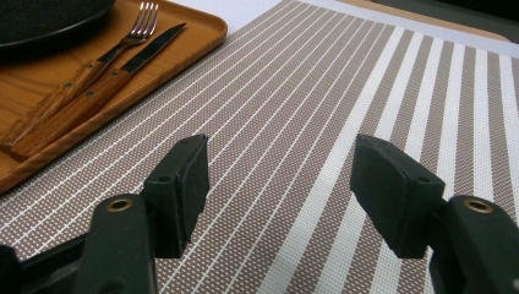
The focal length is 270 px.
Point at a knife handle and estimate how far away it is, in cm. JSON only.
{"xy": [81, 108], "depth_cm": 18.0}
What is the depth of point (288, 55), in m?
0.266
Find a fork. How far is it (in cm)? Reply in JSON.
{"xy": [87, 75], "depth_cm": 20.5}
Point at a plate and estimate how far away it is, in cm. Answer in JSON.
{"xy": [38, 21], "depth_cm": 25.9}
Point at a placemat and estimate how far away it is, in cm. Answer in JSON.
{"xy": [321, 76], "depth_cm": 24.5}
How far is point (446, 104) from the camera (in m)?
0.227
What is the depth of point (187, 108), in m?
0.205
